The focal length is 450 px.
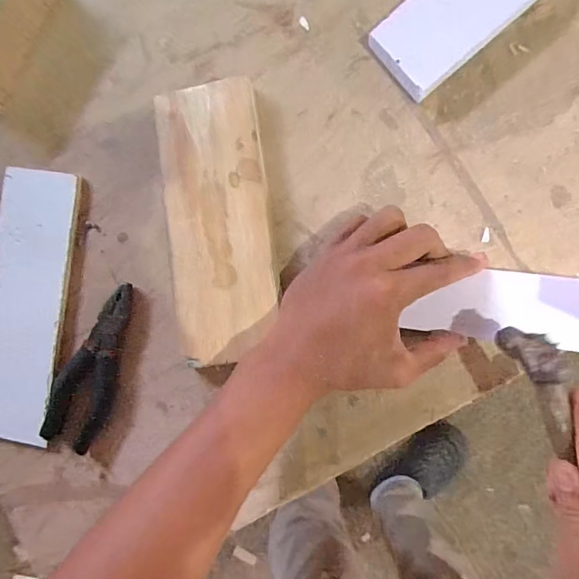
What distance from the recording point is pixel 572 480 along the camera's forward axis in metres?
0.28

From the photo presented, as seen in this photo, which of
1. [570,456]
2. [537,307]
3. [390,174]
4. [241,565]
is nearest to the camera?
[570,456]

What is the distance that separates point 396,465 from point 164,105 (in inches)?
38.81

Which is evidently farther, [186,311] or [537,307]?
[186,311]

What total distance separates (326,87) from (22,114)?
269mm

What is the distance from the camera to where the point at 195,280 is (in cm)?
36.0

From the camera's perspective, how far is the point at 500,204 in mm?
338

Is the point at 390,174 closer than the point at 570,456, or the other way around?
the point at 570,456

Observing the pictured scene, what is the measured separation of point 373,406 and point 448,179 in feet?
0.61

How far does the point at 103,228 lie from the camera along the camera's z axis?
1.274ft

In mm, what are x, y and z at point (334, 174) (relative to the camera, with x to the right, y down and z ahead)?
(36, -92, 358)

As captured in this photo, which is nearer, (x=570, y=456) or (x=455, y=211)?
(x=570, y=456)

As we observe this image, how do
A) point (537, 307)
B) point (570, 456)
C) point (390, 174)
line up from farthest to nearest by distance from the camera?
1. point (390, 174)
2. point (537, 307)
3. point (570, 456)

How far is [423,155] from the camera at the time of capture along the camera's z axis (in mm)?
348

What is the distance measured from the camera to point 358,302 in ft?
0.94

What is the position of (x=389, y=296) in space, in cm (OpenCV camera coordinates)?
(6.3, 0.4, 28.2)

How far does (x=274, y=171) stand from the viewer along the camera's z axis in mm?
362

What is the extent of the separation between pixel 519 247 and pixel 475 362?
9.3 centimetres

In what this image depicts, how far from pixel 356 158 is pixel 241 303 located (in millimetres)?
147

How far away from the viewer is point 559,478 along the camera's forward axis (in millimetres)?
282

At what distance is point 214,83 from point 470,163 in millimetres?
212

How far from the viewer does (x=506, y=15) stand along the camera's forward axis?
0.32m

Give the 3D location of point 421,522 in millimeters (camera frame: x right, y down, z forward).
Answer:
(258, 455, 873)
